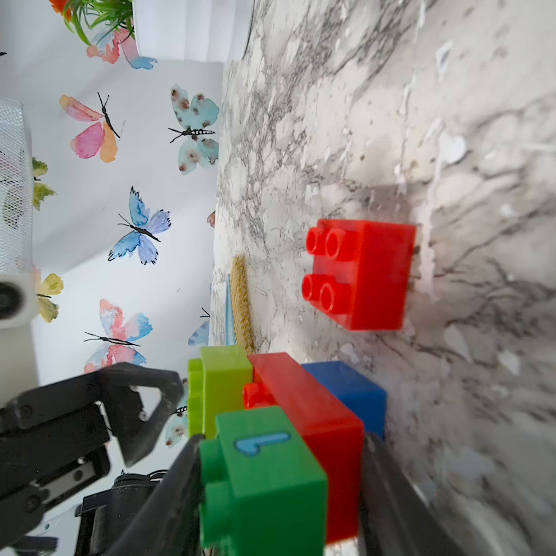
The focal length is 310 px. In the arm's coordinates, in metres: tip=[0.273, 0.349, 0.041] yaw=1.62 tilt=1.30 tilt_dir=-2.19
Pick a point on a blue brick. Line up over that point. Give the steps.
Blue brick: pixel (357, 392)
Where the gripper would land: (368, 443)
Offset right in the image ≈ 0.002 m
Offset up in the image ≈ 0.016 m
Image right, in the arm's axes = (cos(yaw), sin(yaw)) = (cos(1.62), sin(1.62)) = (-0.049, 0.999)
Image up, in the arm's axes = (-sin(yaw), cos(yaw)) = (-0.999, -0.049)
Move = offset right · image right + offset up · image up = 0.002 · (-0.049, 0.999) + 0.016 · (-0.999, -0.049) = (-0.016, 0.001) m
New position = tip + move = (0.273, 0.349) + (-0.016, 0.001) = (0.257, 0.350) m
Length of the move = √((-0.016)² + 0.001²) = 0.016 m
Lined up before the move (within 0.02 m)? 0.016 < 0.02, so yes
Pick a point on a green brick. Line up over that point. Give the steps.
Green brick: pixel (262, 510)
Where the gripper would land: (368, 443)
Offset right in the image ≈ 0.032 m (measured in the arm's xy plane; from this camera angle, the point appears left of the landing spot)
Offset up in the image ≈ 0.002 m
Image right, in the arm's axes = (cos(yaw), sin(yaw)) = (cos(1.62), sin(1.62)) = (-0.049, 0.999)
Image up, in the arm's axes = (-sin(yaw), cos(yaw)) = (-0.999, -0.049)
Move = offset right · image right + offset up · image up = 0.032 · (-0.049, 0.999) + 0.002 · (-0.999, -0.049) = (-0.004, 0.032) m
New position = tip + move = (0.273, 0.349) + (-0.004, 0.032) = (0.269, 0.381) m
Length of the move = √((-0.004)² + 0.032²) = 0.032 m
Lined up before the move (within 0.02 m)? 0.032 ≥ 0.02, so no
